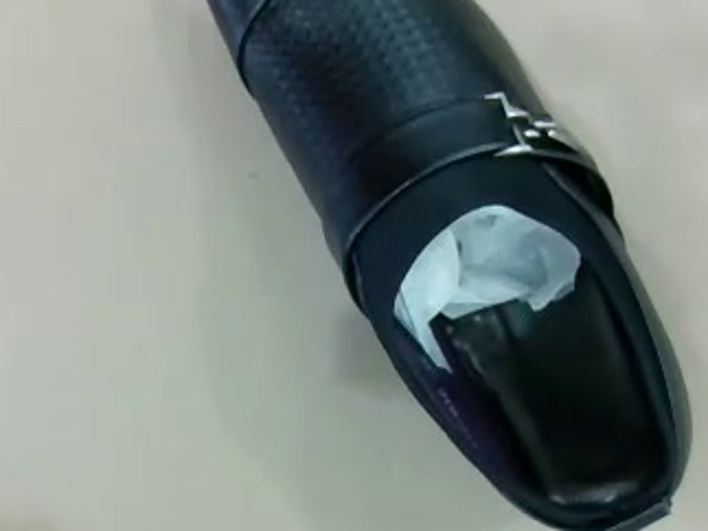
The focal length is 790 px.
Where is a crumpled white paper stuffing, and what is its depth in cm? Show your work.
Pixel: (489, 273)
Endpoints: (403, 325), (553, 230)
Span in pixels = sqrt((553 - 403)^2 + (325 - 230)^2) = 178 px
Actual span ≈ 5.2 cm
Distance = focal length * actual span / span in pixels = 790 * 5.2 / 178 = 23.1 cm
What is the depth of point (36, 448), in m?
0.36
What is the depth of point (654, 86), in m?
0.27
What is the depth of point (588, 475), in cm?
22.3
